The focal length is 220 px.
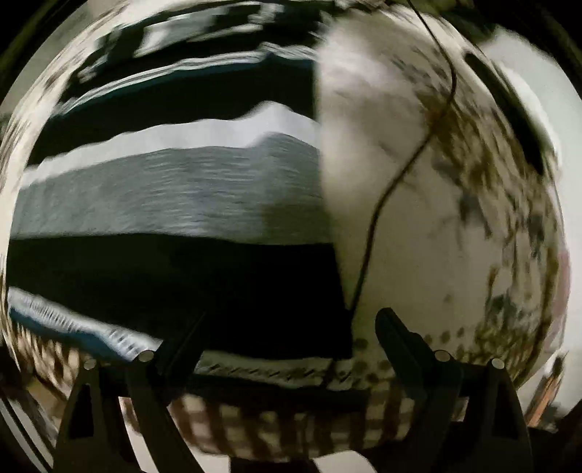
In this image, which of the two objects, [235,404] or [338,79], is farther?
[338,79]

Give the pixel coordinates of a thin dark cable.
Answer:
(400, 174)

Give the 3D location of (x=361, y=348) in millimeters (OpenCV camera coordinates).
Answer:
(47, 71, 143)

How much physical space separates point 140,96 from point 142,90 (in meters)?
0.014

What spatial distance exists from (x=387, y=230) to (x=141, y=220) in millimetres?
179

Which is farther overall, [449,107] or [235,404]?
[449,107]

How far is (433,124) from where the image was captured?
0.596 ft

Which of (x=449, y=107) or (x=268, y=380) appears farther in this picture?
(x=449, y=107)

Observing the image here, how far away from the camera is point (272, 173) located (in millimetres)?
148

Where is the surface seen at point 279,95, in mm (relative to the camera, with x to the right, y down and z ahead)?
(-13, -134, 166)

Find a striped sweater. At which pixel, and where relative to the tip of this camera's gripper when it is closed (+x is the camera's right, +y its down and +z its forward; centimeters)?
(170, 204), offset (-8.4, -6.4, 0.5)

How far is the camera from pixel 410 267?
15.4cm

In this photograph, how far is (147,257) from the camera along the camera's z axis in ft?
0.438

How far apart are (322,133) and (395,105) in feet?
0.320

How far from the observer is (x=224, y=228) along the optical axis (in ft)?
0.466

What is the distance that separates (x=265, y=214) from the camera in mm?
147

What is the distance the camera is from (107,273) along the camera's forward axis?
128 millimetres

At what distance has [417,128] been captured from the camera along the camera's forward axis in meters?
0.177

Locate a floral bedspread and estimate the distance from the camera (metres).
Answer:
(418,226), 0.158 metres

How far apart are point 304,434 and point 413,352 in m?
0.125
